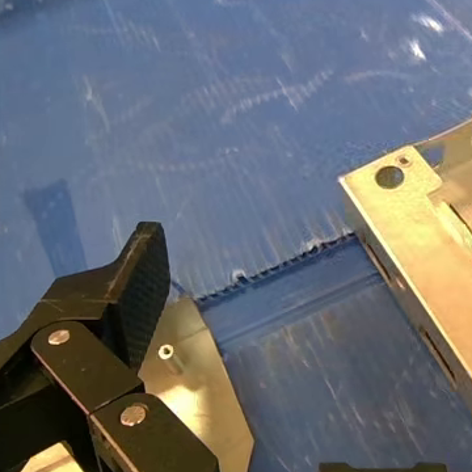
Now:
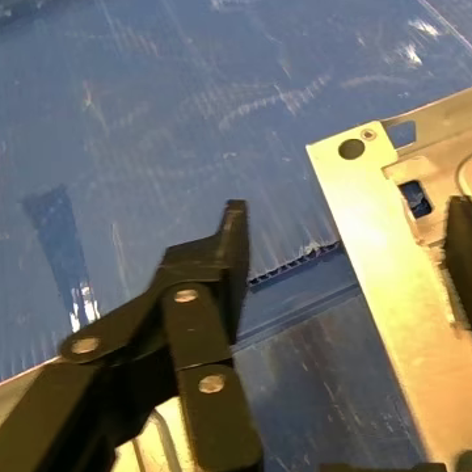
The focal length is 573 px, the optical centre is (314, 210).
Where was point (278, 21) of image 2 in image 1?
[281, 16]
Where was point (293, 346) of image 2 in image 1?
[293, 343]
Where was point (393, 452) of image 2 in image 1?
[395, 452]
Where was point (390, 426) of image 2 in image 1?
[391, 425]
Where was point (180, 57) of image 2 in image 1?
[182, 51]
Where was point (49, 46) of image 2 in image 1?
[50, 40]
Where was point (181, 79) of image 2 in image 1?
[183, 73]
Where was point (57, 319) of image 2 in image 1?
hidden
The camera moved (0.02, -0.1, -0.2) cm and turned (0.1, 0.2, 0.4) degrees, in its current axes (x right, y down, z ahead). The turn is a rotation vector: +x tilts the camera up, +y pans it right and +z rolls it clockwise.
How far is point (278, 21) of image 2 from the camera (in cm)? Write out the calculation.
Match in image 1: (281, 16)
Lens distortion: small
With the camera's turn undone = (281, 16) rotated by (-0.1, -0.2, -0.4) degrees = (278, 17)
Shift in y = 17 - 21 = -4 px, too small to triangulate
Depth ~ 25.0 cm
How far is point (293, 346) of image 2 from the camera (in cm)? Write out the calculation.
Match in image 1: (293, 343)
Lens distortion: small
With the camera's turn undone = (293, 343) rotated by (-0.1, -0.2, -0.4) degrees = (292, 344)
Shift in y = 344 - 346 = -2 px, too small to triangulate
Depth ~ 16.6 cm
